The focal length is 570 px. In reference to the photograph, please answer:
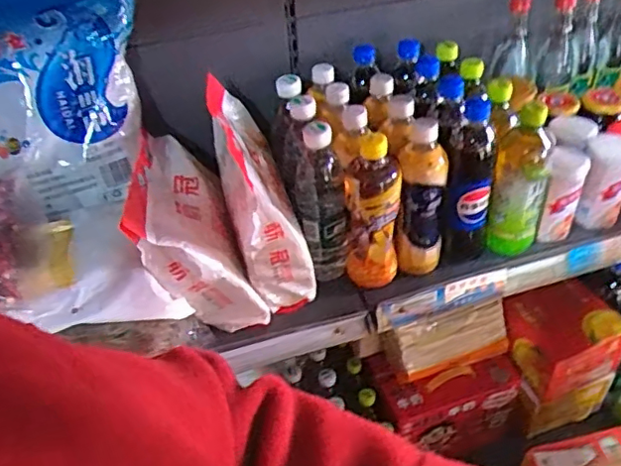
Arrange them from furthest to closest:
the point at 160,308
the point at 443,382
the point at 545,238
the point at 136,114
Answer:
the point at 443,382
the point at 545,238
the point at 136,114
the point at 160,308

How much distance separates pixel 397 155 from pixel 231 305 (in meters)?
0.277

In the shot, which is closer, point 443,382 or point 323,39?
point 323,39

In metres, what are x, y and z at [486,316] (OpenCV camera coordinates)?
(0.336, 0.160, 1.093)

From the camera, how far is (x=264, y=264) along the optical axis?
66.1 cm

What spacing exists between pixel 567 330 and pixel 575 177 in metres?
0.458

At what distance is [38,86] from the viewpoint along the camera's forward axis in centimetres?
67.9

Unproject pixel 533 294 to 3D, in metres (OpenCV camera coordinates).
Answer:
(0.438, 0.122, 1.126)

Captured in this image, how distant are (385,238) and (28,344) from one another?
524mm

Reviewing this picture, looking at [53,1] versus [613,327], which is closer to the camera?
[53,1]

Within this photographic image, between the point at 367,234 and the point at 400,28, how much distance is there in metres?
0.339

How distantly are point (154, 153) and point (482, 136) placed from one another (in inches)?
16.34

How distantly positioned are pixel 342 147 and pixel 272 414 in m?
0.405

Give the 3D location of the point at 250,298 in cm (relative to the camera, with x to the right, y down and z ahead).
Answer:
(-7.3, 8.0, 69.5)

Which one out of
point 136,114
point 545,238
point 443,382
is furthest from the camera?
point 443,382

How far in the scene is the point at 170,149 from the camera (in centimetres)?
78.2

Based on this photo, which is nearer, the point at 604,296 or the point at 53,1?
the point at 53,1

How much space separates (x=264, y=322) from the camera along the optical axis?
725 millimetres

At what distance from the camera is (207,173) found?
2.611 feet

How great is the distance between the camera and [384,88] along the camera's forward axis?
0.752 metres

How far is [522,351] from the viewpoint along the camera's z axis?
1109mm

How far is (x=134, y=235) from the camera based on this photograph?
60.3 cm

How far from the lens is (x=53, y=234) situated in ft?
2.207
